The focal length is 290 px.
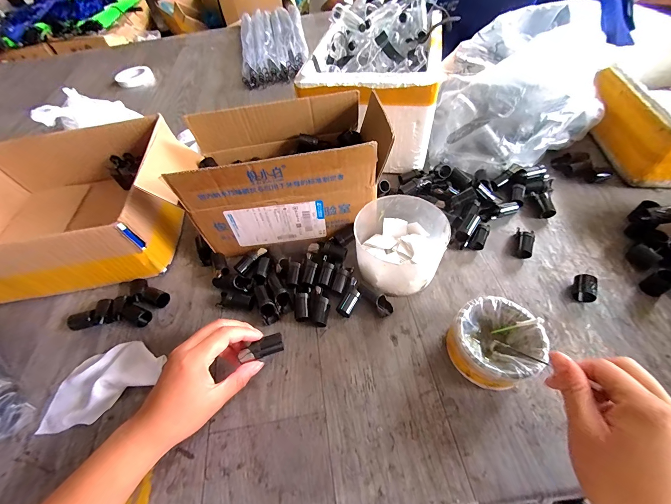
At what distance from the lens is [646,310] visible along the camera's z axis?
33.9cm

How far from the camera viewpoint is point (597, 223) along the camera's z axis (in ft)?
1.381

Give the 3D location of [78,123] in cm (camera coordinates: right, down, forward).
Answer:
(-47.9, -23.8, 53.3)

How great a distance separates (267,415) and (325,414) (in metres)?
0.064

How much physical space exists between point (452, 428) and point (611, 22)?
0.846 m

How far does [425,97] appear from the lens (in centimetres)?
41.0

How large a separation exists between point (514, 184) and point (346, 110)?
288mm

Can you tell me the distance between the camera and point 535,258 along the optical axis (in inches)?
15.58

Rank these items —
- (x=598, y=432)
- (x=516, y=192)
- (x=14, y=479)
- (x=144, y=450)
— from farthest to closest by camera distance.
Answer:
(x=516, y=192) → (x=14, y=479) → (x=144, y=450) → (x=598, y=432)

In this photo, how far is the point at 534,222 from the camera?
17.01 inches

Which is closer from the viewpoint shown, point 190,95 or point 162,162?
point 162,162

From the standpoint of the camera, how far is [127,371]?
0.339 meters

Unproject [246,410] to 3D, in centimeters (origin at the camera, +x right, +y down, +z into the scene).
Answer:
(-9.8, 17.5, 31.8)

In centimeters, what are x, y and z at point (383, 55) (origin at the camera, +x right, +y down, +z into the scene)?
(8.5, -34.5, 50.5)

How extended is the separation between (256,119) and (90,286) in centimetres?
34.5

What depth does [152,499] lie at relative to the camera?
10.90 inches

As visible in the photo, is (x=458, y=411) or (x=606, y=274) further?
(x=606, y=274)

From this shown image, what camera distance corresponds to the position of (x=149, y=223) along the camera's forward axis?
40.6 centimetres

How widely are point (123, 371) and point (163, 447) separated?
0.127 meters

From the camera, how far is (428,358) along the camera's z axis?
1.092 ft

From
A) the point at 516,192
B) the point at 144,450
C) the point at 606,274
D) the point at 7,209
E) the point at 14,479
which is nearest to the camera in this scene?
the point at 144,450

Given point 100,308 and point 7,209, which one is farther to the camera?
point 7,209

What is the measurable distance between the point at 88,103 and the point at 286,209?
49.5cm
